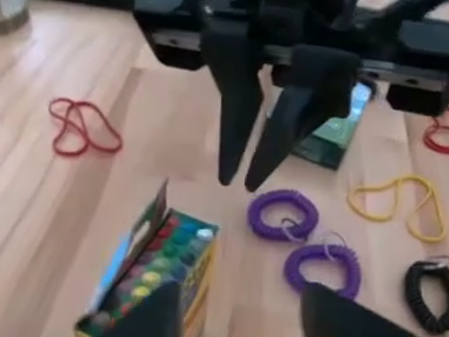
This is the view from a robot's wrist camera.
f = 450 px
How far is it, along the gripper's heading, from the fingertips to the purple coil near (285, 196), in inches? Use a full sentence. The forward offset of the purple coil near (285, 196) from the gripper's fingertips along the tool axis is 9.5 in.
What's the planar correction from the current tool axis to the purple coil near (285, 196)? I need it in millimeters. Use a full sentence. To line the gripper up with the purple coil near (285, 196) in its own frame, it should move 52 mm right and 41 mm down.
